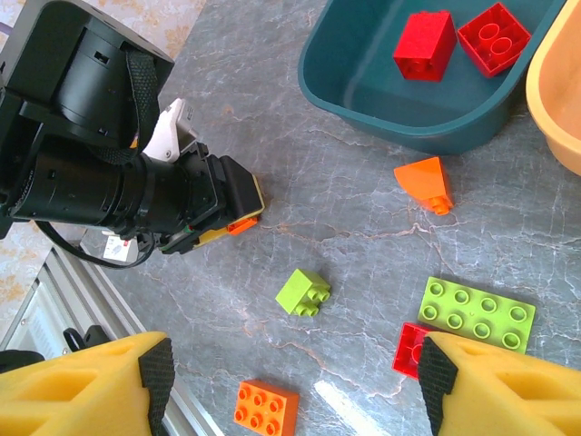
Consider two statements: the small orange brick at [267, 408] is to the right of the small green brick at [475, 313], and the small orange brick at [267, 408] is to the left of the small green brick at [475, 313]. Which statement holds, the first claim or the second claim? the second claim
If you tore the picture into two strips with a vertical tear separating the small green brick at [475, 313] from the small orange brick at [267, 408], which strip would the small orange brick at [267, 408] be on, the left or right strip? left
